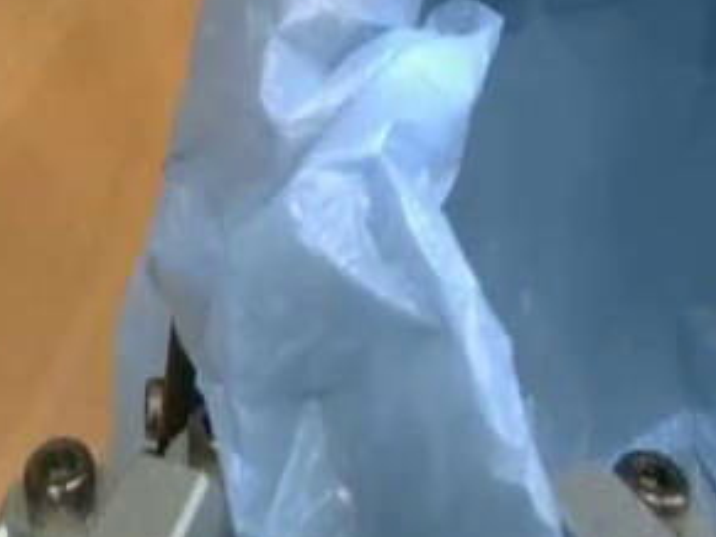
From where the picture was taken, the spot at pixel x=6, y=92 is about 0.584 meters away.
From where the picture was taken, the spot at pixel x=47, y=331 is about 0.521 meters away.
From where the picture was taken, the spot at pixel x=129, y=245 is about 0.554 meters away.
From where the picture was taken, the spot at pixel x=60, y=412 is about 0.503 meters away.
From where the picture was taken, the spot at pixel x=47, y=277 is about 0.535 meters away.
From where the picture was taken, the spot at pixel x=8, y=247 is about 0.539 meters away.
